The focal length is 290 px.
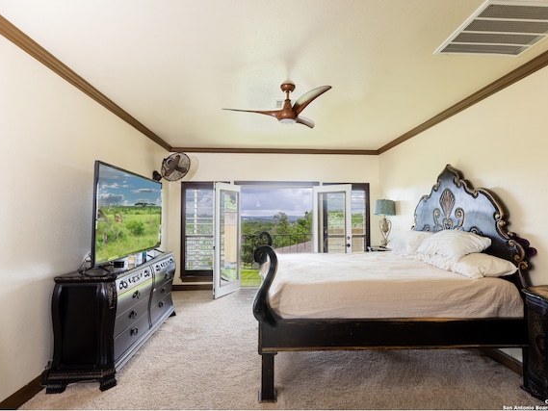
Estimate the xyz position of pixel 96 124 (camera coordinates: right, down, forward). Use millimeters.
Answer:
(-1819, -831, 2975)

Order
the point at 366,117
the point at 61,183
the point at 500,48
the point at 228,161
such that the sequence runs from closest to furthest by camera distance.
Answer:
the point at 500,48
the point at 61,183
the point at 366,117
the point at 228,161

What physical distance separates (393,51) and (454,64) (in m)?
0.60

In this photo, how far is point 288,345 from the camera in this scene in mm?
2101

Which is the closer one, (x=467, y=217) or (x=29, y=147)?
(x=29, y=147)

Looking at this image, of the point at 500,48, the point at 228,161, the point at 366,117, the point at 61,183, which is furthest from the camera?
the point at 228,161

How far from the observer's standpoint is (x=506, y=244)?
8.02 feet

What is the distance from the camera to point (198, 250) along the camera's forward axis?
5.24 m

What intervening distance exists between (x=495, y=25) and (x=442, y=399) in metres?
2.49

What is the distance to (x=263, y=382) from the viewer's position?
6.73ft

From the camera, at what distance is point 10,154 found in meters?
1.97

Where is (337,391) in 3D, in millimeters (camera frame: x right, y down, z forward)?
(473, 1381, 2131)

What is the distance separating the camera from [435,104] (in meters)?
3.19

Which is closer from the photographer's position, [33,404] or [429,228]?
[33,404]

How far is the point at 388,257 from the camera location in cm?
333

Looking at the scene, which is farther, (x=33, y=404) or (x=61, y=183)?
(x=61, y=183)

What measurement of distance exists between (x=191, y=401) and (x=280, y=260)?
1627 millimetres

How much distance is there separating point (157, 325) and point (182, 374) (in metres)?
1.00

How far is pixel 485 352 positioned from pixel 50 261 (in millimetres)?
3939

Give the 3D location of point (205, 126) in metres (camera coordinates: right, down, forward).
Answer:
(-0.94, -1.08, 3.96)

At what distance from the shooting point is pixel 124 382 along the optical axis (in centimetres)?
230

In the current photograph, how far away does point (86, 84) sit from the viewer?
8.76ft

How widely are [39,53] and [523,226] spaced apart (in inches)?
160
